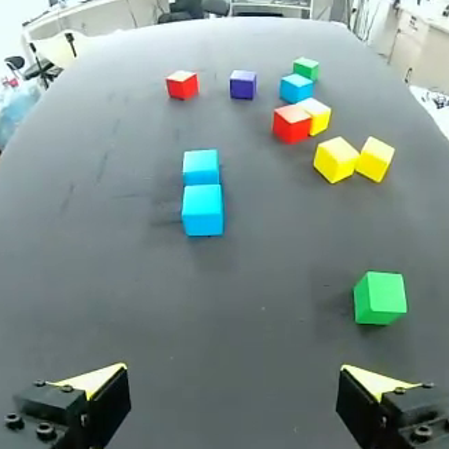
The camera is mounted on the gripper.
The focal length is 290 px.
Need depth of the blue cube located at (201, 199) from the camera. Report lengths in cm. Roughly 22.4 cm.
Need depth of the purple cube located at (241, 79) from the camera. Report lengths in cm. Roughly 31.5 cm.
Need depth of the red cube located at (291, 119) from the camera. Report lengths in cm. Roughly 27.4 cm.
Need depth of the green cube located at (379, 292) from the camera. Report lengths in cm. Roughly 18.5 cm.
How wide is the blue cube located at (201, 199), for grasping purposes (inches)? Maybe 1.2 in.
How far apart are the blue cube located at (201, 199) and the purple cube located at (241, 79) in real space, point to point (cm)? The distance is about 20.8 cm.
